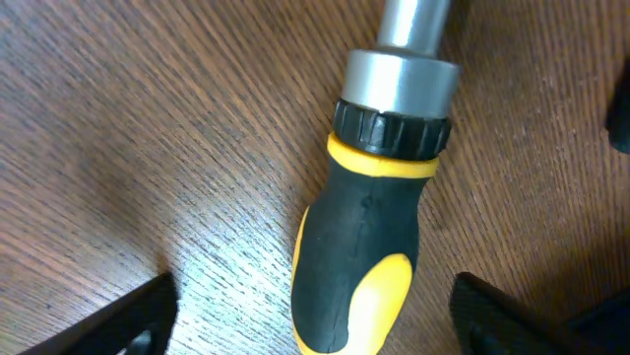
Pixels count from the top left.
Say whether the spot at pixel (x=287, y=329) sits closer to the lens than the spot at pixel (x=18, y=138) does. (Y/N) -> N
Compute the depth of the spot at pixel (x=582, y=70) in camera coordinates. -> The distance from the camera to the spot at pixel (x=582, y=70) is 8.9 cm.
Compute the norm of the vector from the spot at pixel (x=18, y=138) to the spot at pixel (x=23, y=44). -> The distance of the spot at pixel (x=18, y=138) from the spot at pixel (x=23, y=44) is about 2.1 cm.
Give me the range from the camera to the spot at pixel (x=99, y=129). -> In this image, the depth of the spot at pixel (x=99, y=129) is roughly 7.4 cm.
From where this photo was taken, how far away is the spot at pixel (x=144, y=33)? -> The range from the camera to the spot at pixel (x=144, y=33) is 6.7 cm.
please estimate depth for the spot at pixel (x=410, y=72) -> The spot at pixel (x=410, y=72) has a depth from the camera of 5.8 cm.
